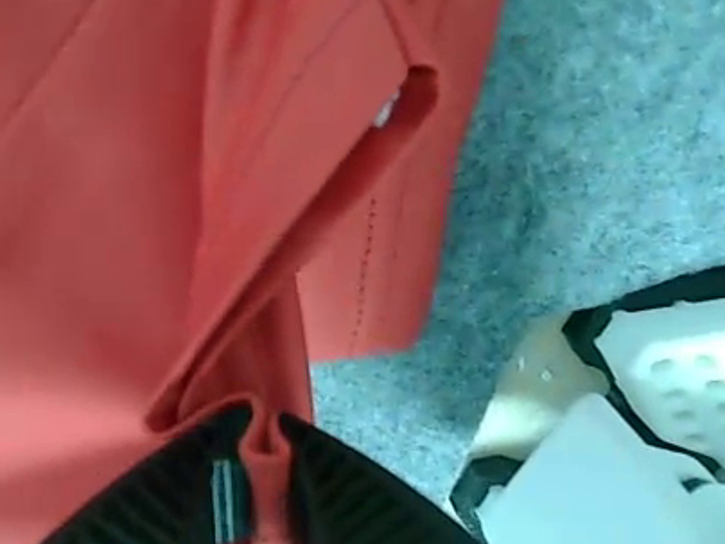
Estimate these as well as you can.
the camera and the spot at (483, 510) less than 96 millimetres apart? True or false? false
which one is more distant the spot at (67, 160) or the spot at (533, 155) The spot at (533, 155) is deeper.
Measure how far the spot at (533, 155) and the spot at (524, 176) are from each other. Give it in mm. About 5 millimetres, straight-line.
